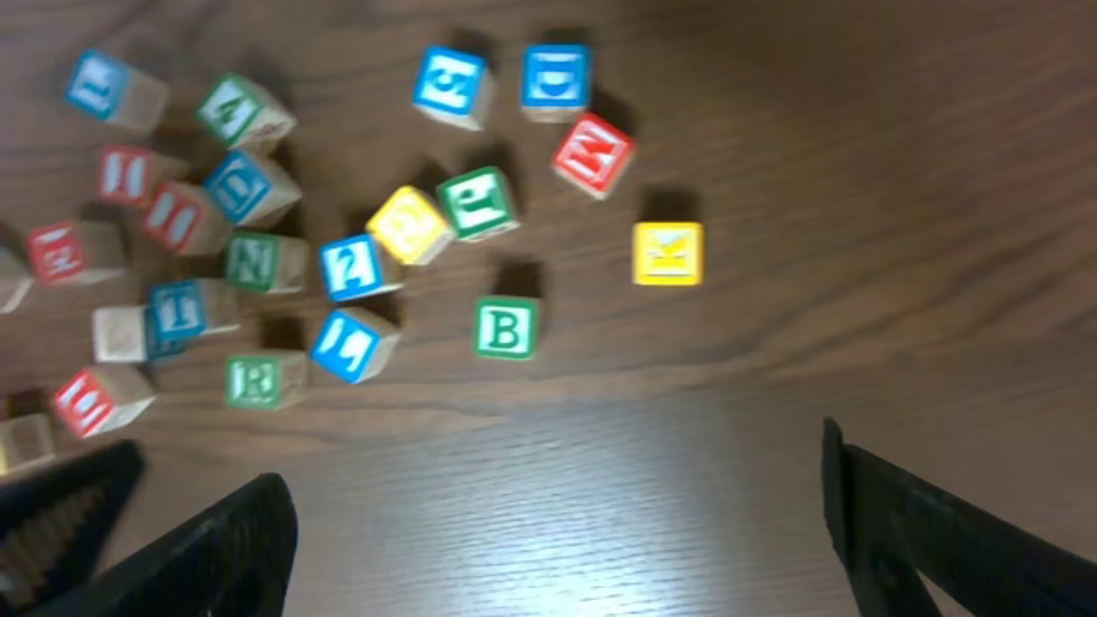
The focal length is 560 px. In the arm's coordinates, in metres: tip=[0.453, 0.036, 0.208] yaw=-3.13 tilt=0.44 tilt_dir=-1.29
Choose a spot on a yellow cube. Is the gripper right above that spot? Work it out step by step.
Yellow cube: pixel (669, 242)
Spot straight below the gripper: (592, 367)
Error right in the image ≈ 0.038 m
Error up in the image ≈ 0.066 m
Image right, in the arm's axes = (cos(yaw), sin(yaw)) = (cos(-3.13), sin(-3.13)) = (-1.000, -0.012)
Image up, in the arm's axes = (-sin(yaw), cos(yaw)) = (0.012, -1.000)
Move = error right × image right + error up × image up = 0.038 × (-1.000, -0.012) + 0.066 × (0.012, -1.000) = (-0.037, -0.066) m
New position = tip + move = (0.453, 0.036) + (-0.037, -0.066) = (0.416, -0.030) m
Length of the move = √((-0.037)² + (-0.066)²) = 0.076 m
Lined up (within 0.02 m)? 0.076 ≥ 0.02, so no
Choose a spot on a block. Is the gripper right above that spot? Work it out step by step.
Block: pixel (355, 341)
Spot straight below the gripper: (592, 367)
Error right in the image ≈ -0.124 m
Error up in the image ≈ 0.015 m
Image right, in the arm's axes = (cos(yaw), sin(yaw)) = (cos(-3.13), sin(-3.13)) = (-1.000, -0.012)
Image up, in the arm's axes = (-sin(yaw), cos(yaw)) = (0.012, -1.000)
Move = error right × image right + error up × image up = -0.124 × (-1.000, -0.012) + 0.015 × (0.012, -1.000) = (0.124, -0.014) m
New position = tip + move = (0.453, 0.036) + (0.124, -0.014) = (0.577, 0.022) m
Length of the move = √(0.124² + (-0.014)²) = 0.125 m
Lined up (within 0.02 m)? 0.125 ≥ 0.02, so no
